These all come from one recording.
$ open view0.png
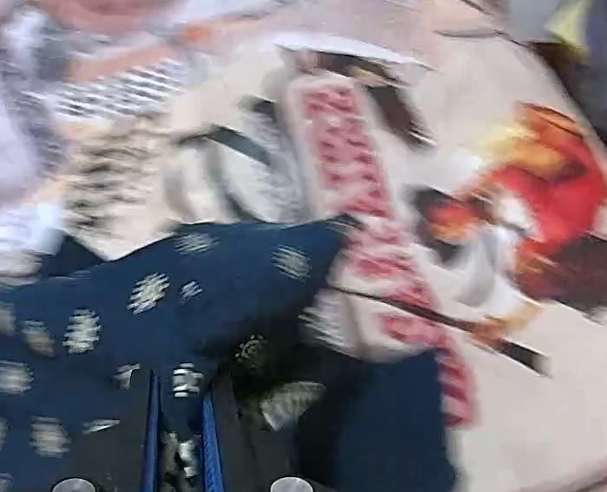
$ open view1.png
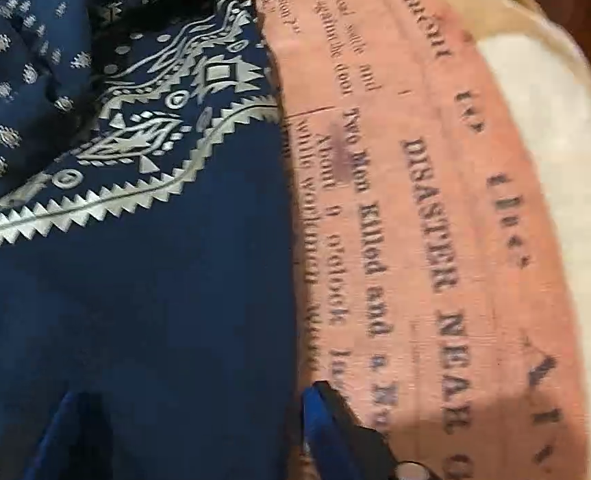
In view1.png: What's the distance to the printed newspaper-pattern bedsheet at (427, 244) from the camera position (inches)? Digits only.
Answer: 5.5
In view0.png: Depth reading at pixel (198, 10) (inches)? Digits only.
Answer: 19.2
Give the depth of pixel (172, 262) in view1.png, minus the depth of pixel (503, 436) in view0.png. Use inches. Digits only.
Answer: -4.1
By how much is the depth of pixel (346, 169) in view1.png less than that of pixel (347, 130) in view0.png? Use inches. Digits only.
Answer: 7.9
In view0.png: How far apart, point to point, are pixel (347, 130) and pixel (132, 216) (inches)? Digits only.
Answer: 6.3
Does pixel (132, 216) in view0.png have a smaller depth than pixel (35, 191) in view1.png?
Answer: nope
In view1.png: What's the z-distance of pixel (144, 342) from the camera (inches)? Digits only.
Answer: 4.4
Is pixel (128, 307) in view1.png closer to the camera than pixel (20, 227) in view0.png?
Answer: yep
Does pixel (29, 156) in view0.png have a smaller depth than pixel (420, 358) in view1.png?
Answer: nope
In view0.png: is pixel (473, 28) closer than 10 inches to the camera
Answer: nope
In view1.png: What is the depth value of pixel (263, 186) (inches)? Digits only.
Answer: 5.6
